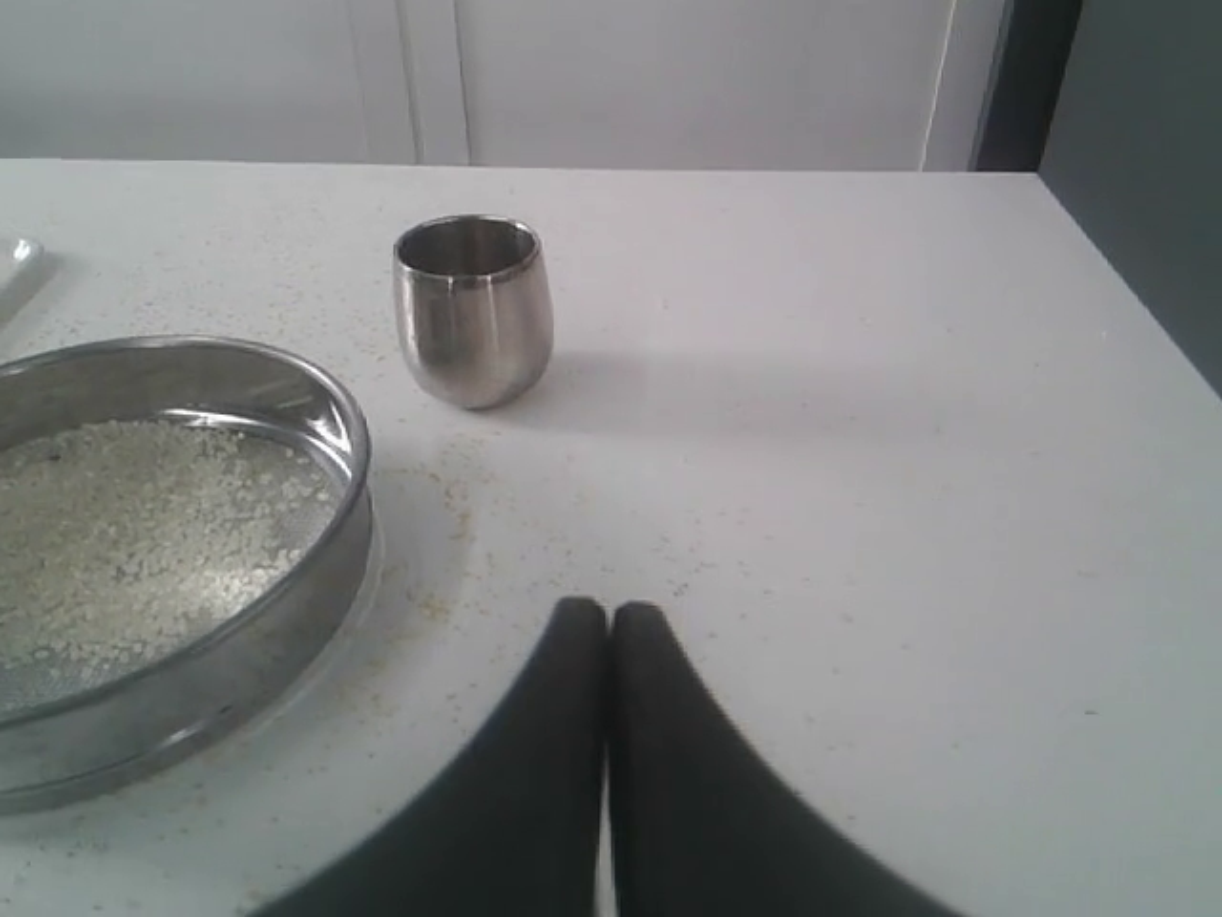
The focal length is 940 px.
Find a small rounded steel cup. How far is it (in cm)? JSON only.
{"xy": [474, 304], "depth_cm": 41.2}
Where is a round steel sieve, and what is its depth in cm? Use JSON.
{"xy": [165, 553], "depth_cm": 37.9}
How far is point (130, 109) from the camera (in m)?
1.063
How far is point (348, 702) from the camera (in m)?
0.320
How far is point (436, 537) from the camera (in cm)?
38.4
